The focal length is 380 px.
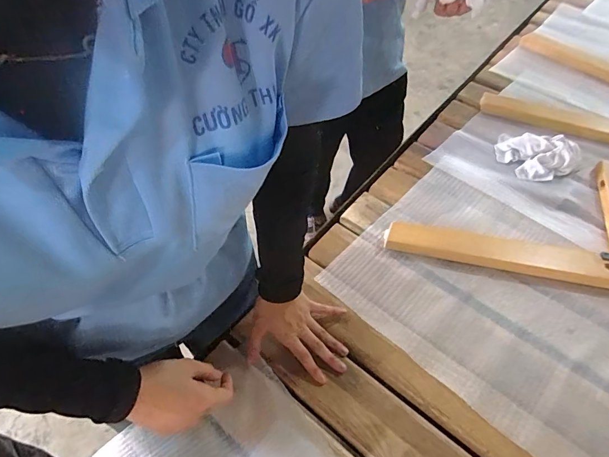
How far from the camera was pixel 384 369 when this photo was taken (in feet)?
1.929

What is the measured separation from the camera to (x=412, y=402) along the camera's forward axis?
0.560m

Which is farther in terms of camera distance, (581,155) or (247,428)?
(581,155)

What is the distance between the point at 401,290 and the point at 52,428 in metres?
1.201

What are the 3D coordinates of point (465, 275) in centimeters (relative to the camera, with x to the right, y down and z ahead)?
(28.4, 8.3, 67.6)

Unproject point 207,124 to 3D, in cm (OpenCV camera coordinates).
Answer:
(-5.5, -5.9, 21.6)

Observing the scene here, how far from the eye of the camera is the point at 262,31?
0.203 m

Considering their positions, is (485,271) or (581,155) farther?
(581,155)

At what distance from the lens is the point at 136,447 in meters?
0.520

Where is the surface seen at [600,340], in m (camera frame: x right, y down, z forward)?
(0.471, 0.177, 0.610)

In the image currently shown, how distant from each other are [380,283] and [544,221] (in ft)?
1.193

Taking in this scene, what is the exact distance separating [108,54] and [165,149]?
0.054 metres

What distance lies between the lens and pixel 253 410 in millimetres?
547

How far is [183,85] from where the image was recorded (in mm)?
196

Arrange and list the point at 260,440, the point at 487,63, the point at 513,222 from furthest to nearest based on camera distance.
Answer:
the point at 487,63, the point at 513,222, the point at 260,440

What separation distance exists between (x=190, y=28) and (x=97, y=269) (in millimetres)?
146

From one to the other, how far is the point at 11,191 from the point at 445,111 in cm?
100.5

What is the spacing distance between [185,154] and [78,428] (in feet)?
4.345

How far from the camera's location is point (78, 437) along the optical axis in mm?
1163

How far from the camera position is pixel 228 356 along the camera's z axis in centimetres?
60.6

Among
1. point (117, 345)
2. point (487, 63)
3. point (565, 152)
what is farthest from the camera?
point (487, 63)

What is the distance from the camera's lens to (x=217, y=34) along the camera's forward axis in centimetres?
19.0

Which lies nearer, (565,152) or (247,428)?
(247,428)
